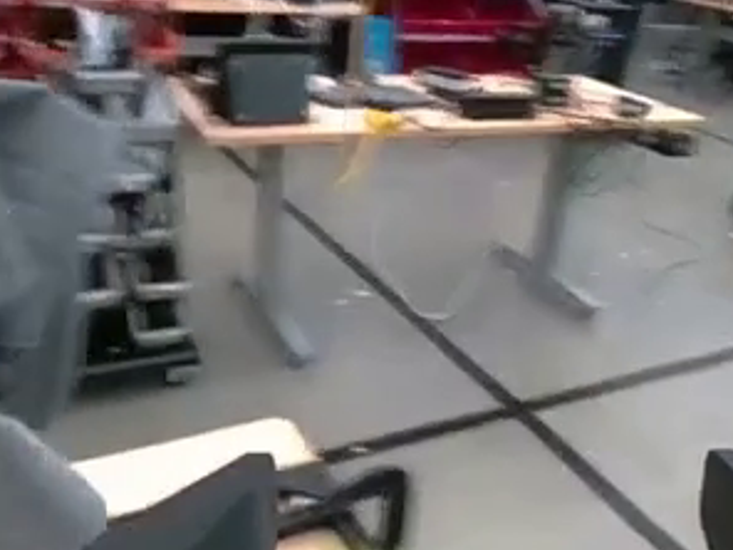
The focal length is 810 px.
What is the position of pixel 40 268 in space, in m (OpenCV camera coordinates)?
(-0.112, -0.002, 0.282)

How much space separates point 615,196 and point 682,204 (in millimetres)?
381

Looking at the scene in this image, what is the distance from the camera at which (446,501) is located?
2.070m

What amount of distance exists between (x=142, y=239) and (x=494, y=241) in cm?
189.0

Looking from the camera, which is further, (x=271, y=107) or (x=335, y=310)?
(x=335, y=310)

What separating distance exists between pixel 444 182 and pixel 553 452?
7.862 ft

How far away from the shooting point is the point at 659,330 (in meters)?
3.049

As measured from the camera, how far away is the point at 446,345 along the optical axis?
9.382 feet

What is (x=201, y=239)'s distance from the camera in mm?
3575

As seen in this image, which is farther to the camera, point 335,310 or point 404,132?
point 335,310

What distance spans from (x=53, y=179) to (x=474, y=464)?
6.750 ft

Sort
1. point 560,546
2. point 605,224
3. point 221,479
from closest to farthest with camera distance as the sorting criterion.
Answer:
point 221,479 < point 560,546 < point 605,224

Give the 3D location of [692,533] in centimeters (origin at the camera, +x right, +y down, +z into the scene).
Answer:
(85.1, 67.4, 198.8)

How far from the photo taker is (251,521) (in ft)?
0.296

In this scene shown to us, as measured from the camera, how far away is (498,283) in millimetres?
3338

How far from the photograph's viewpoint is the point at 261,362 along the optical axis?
8.726 ft

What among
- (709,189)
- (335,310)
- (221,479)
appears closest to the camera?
(221,479)

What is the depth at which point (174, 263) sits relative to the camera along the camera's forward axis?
7.833 feet

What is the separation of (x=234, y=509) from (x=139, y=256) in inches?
92.03

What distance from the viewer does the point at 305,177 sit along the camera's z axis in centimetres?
440.5

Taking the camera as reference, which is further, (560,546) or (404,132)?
(404,132)

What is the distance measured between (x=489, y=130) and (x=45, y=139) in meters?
2.346

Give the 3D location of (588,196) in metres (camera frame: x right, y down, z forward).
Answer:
(1.219, -0.422, 4.377)
